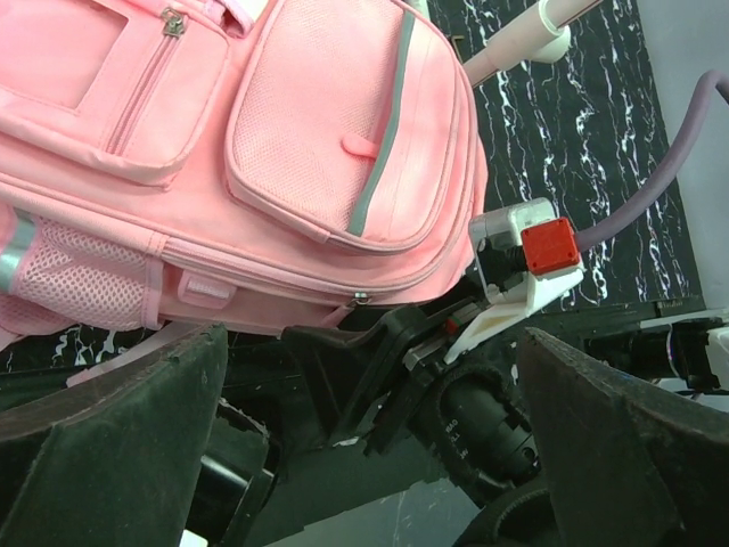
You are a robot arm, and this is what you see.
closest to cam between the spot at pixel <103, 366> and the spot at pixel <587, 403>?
spot at pixel <587, 403>
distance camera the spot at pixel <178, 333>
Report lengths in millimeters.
356
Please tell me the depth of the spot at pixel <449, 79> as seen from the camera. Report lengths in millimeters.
387
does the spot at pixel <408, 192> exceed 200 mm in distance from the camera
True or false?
true
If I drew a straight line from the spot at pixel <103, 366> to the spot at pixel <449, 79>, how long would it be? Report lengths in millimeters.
335
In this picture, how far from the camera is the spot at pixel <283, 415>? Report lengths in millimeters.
407
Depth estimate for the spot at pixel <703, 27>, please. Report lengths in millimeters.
812
